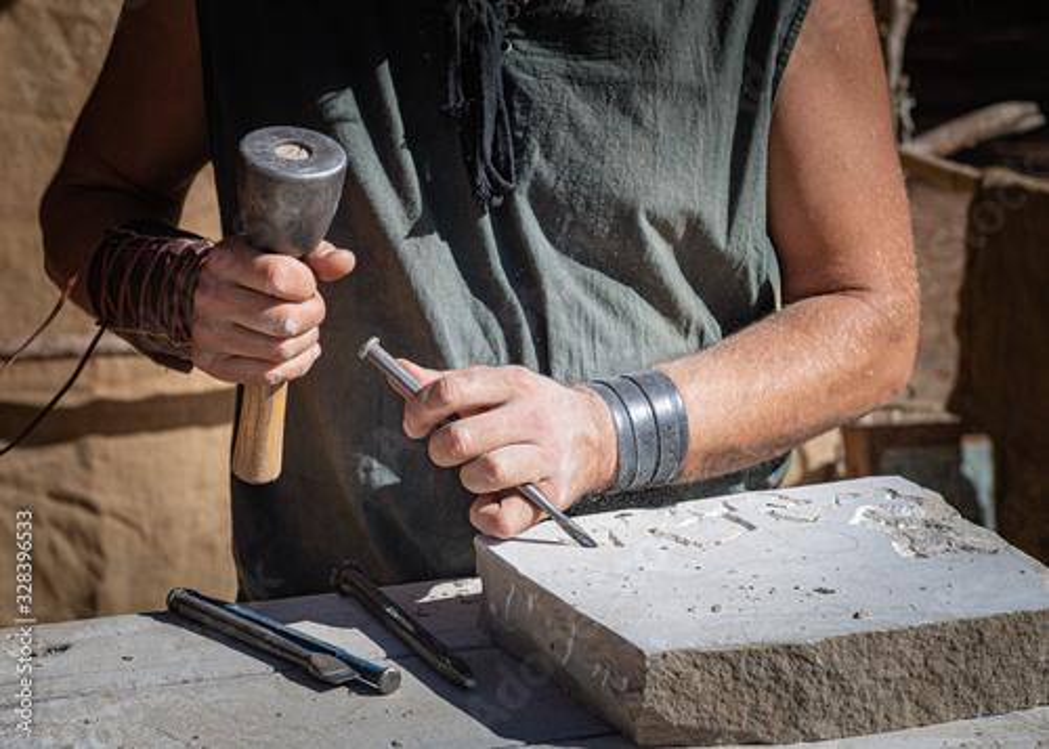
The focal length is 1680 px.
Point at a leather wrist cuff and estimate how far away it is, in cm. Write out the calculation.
Position in the image: (150, 288)
Opposite edges: (135, 225), (166, 366)
Apparent size = sqrt((166 - 135)^2 + (366 - 225)^2) = 144 px
True size ≈ 10.4 cm
Depth = focal length * true size / apparent size = 1680 * 10.4 / 144 = 121.3 cm
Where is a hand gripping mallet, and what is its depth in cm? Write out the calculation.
Position in the image: (280, 227)
Opposite edges: (254, 483), (296, 131)
Apparent size = sqrt((296 - 254)^2 + (483 - 131)^2) = 354 px
True size ≈ 22.5 cm
Depth = focal length * true size / apparent size = 1680 * 22.5 / 354 = 106.8 cm
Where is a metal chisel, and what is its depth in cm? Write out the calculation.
Position in the image: (416, 387)
Opposite edges: (364, 345), (594, 548)
Apparent size = sqrt((594 - 364)^2 + (548 - 345)^2) = 307 px
True size ≈ 20.5 cm
Depth = focal length * true size / apparent size = 1680 * 20.5 / 307 = 112.2 cm
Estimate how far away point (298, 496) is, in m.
1.29
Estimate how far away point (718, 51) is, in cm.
122.9
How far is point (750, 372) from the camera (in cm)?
121.7
